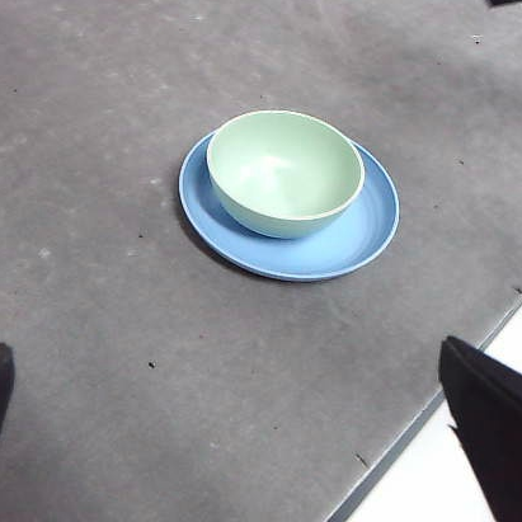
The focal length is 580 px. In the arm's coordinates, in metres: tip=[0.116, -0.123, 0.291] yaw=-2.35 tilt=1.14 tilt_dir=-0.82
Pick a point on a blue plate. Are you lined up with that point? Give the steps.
Blue plate: at (328, 254)
Going straight down, the gripper lands: below the picture
Gap right in the picture ≈ 0.104 m
Gap up in the picture ≈ 0.262 m
Picture right, in the arm's axes = (cos(yaw), sin(yaw)) = (cos(-2.35), sin(-2.35)) = (-0.703, -0.711)
Picture up, in the arm's axes = (-sin(yaw), cos(yaw)) = (0.711, -0.703)
Move = gap right × picture right + gap up × picture up = 0.104 × (-0.703, -0.711) + 0.262 × (0.711, -0.703) = (0.113, -0.258) m
Goal = tip + move = (0.116, -0.123) + (0.113, -0.258) = (0.229, -0.381) m
Length of the move = √(0.113² + (-0.258)²) = 0.282 m
Lined up (within 0.02 m)? 0.282 ≥ 0.02, so no
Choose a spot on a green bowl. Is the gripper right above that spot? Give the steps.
Green bowl: at (286, 173)
Going straight down, the gripper lands: below the picture
Gap right in the picture ≈ 0.074 m
Gap up in the picture ≈ 0.358 m
Picture right, in the arm's axes = (cos(yaw), sin(yaw)) = (cos(-2.35), sin(-2.35)) = (-0.703, -0.711)
Picture up, in the arm's axes = (-sin(yaw), cos(yaw)) = (0.711, -0.703)
Move = gap right × picture right + gap up × picture up = 0.074 × (-0.703, -0.711) + 0.358 × (0.711, -0.703) = (0.203, -0.304) m
Goal = tip + move = (0.116, -0.123) + (0.203, -0.304) = (0.319, -0.427) m
Length of the move = √(0.203² + (-0.304)²) = 0.366 m
Lined up (within 0.02 m)? 0.366 ≥ 0.02, so no
